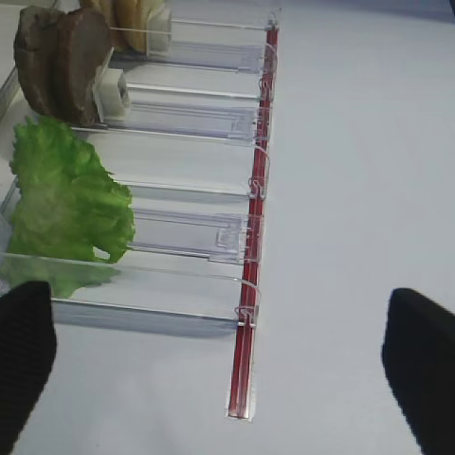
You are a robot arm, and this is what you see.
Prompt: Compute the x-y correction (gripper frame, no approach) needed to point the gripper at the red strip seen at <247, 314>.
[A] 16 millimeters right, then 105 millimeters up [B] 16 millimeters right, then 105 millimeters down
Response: B

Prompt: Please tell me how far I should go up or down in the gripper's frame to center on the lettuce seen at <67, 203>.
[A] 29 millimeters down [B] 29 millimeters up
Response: A

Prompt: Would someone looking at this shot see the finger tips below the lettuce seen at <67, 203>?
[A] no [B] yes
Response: B

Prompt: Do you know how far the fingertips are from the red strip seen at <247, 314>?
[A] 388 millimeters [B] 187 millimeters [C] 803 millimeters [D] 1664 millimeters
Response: B

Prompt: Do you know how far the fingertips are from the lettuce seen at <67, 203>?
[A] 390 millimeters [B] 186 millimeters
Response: B

